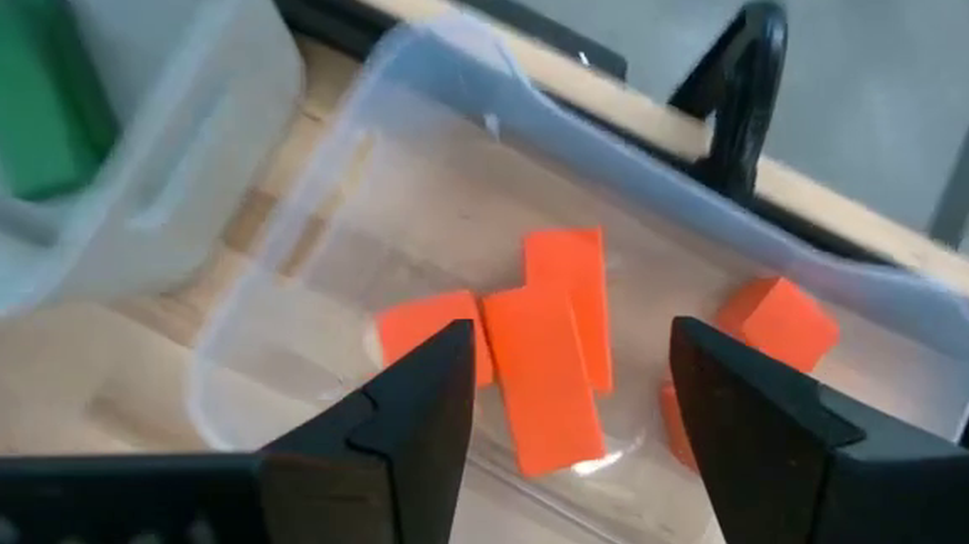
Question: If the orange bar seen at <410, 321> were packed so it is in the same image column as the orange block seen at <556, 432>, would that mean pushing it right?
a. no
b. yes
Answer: b.

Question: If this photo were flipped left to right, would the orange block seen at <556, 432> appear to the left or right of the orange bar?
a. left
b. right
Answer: a.

